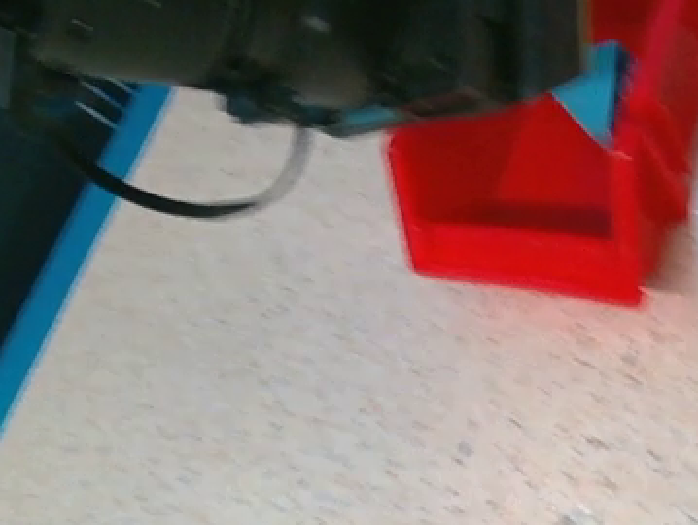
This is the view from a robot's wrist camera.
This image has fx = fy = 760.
Of the pair the spot at 389,257 and the spot at 146,26, the one farther out is the spot at 389,257.
By my estimate, the spot at 164,524 is 0.442 meters from the camera.
Between the spot at 265,183 and the spot at 634,319, the one more in the foreground is the spot at 634,319.
The spot at 164,524 lies at a distance from the spot at 146,26 of about 0.333 meters.
The spot at 413,195 sits 0.354 meters from the camera.
The spot at 34,380 and the spot at 265,183 sit about 0.240 meters from each other.
